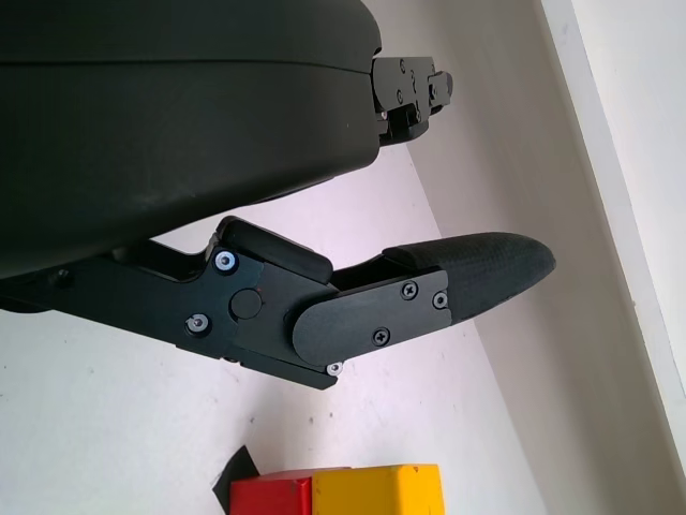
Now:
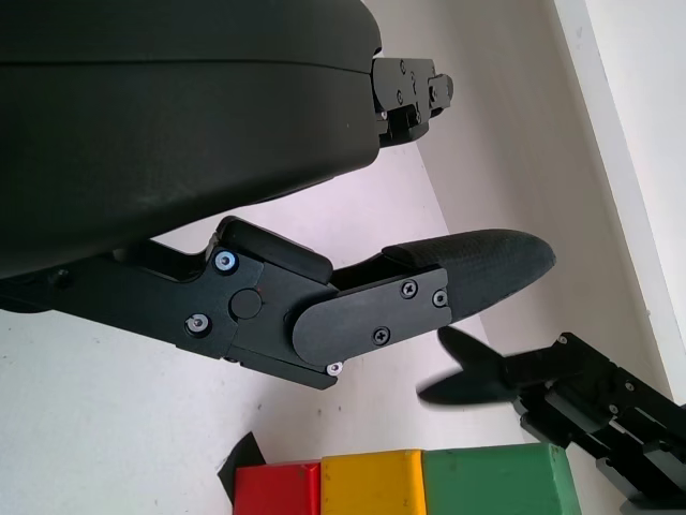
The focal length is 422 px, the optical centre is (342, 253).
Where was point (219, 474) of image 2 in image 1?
[214, 490]
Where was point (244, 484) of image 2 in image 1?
[239, 498]
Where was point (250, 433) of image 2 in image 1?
[243, 447]
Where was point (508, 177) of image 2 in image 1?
[498, 175]
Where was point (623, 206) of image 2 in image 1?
[610, 203]
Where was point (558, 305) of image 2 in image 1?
[549, 299]
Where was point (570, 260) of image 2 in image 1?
[560, 255]
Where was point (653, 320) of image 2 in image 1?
[640, 314]
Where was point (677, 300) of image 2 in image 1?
[664, 294]
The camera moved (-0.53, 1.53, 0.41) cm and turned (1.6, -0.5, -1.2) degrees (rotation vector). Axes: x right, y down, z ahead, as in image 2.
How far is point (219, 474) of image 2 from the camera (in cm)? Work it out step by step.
In image 1: (214, 490)
Lens distortion: small
With the camera's turn undone = (214, 490) rotated by (-1.6, 0.5, 1.2) degrees = (211, 502)
Disparity in y = 502 - 474 = 28 px
Pixels from centre = 502 - 253 = 249 px
Depth = (focal length × move down - pixels from centre × move ahead) / disparity = (422 × 1.53 - 249 × 0.41) / 28 = (645.66 - 102.09) / 28 = 543.57 / 28 = 19.4 cm
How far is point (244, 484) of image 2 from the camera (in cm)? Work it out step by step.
In image 1: (239, 498)
Lens distortion: small
With the camera's turn undone = (239, 498) rotated by (-1.6, 0.5, 1.2) degrees = (236, 511)
Disparity in y = 511 - 484 = 27 px
Pixels from centre = 511 - 253 = 258 px
Depth = (focal length × move down - pixels from centre × move ahead) / disparity = (422 × 1.53 - 258 × 0.41) / 27 = (645.66 - 105.78) / 27 = 539.88 / 27 = 20.0 cm
